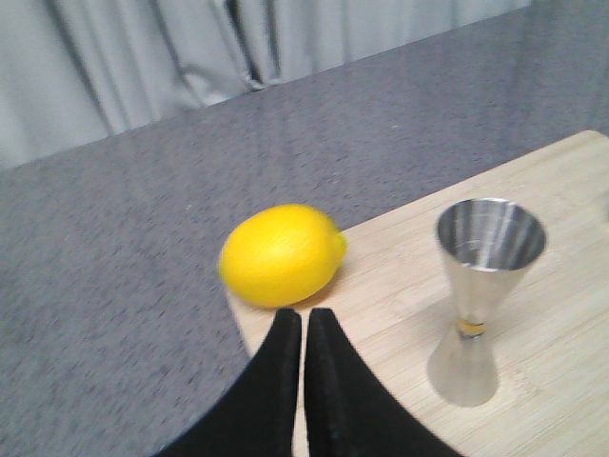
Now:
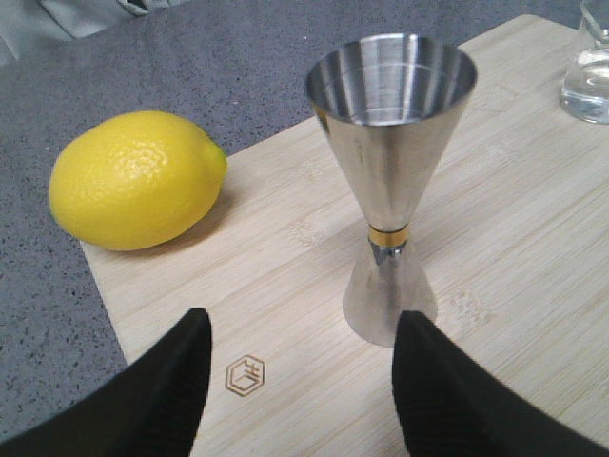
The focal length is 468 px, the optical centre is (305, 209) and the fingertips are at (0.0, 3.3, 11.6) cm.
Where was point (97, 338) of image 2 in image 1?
[237, 372]
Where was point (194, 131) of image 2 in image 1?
[326, 223]
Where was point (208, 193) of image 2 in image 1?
[330, 270]
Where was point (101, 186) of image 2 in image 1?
[264, 260]
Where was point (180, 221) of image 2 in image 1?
[310, 289]
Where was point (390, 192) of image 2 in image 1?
[480, 303]
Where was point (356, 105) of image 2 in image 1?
[462, 237]
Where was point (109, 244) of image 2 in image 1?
[260, 301]
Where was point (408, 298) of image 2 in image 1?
[479, 371]
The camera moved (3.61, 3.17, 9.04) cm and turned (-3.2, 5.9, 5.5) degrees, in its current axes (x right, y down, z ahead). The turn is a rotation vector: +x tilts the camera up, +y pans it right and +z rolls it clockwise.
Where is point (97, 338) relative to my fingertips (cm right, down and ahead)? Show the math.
Same point in image 1: (237, 372)
Lens distortion: small
Without the rotation = (237, 372) rotated by (3.2, -5.9, -5.5) degrees = (204, 354)
Shift in x = 204 - 97 = 107 px
Pixels from centre = 204 - 305 = -101 px
Depth = (focal length × move right - pixels from centre × move ahead) / shift = (468 × 3.61 - (-101) × 9.04) / 107 = (1689.48 - (-913.04)) / 107 = 2602.52 / 107 = 24.3 cm
Right of the camera = (x - centre x) × depth / focal length = (97 - 305) × 24.3 / 468 = -10.8 cm
Down from the camera = (y - centre y) × depth / focal length = (338 - 209) × 24.3 / 468 = 6.7 cm
Offset = (right, down, depth) - fingertips = (-10.8, 6.7, 24.3) - (0.0, 3.3, 11.6) = (-10.8, 3.4, 12.7) cm
Is that point where the fingertips would close? no
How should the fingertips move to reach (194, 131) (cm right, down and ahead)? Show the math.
Same point in image 1: (326, 223)
Lens distortion: small
Without the rotation = (326, 223) rotated by (3.2, -5.9, -5.5) degrees = (278, 197)
Shift in x = 278 - 194 = 84 px
Pixels from centre = 278 - 305 = -27 px
Depth = (focal length × move right - pixels from centre × move ahead) / shift = (468 × 3.61 - (-27) × 9.04) / 84 = (1689.48 - (-244.08)) / 84 = 1933.56 / 84 = 23.0 cm
Right of the camera = (x - centre x) × depth / focal length = (194 - 305) × 23.0 / 468 = -5.5 cm
Down from the camera = (y - centre y) × depth / focal length = (131 - 209) × 23.0 / 468 = -3.8 cm
Offset = (right, down, depth) - fingertips = (-5.5, -3.8, 23.0) - (0.0, 3.3, 11.6) = (-5.5, -7.1, 11.4) cm
Is that point where the fingertips would close? no
